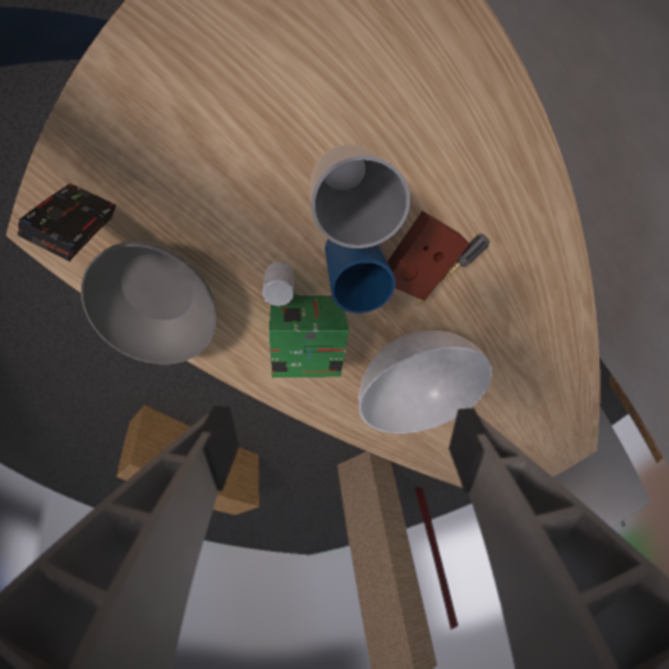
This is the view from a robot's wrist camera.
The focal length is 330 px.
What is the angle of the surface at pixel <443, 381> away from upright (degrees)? 42 deg
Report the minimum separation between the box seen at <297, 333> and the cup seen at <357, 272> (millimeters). 34 mm
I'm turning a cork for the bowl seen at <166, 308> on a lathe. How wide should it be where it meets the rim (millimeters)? 159 mm
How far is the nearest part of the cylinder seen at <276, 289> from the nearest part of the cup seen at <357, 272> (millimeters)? 39 mm
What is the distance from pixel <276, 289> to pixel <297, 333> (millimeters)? 50 mm
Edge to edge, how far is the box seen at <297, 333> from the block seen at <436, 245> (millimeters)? 52 mm
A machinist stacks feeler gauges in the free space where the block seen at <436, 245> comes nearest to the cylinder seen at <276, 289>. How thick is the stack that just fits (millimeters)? 97 mm
